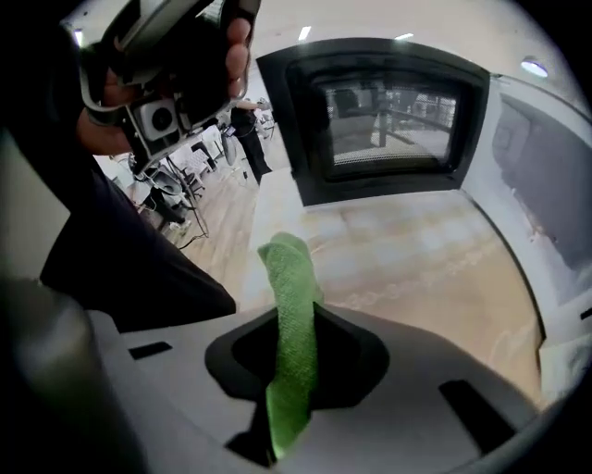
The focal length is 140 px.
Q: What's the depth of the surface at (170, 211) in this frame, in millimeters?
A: 1808 millimeters.
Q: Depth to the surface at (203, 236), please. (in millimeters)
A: 1663 millimeters.
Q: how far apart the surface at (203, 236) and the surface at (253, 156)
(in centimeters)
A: 121.6 centimeters.
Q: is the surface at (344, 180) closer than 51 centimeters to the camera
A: Yes.
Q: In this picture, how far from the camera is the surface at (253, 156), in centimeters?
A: 156.2 centimeters.
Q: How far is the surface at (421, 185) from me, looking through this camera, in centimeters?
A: 20.1 centimeters.
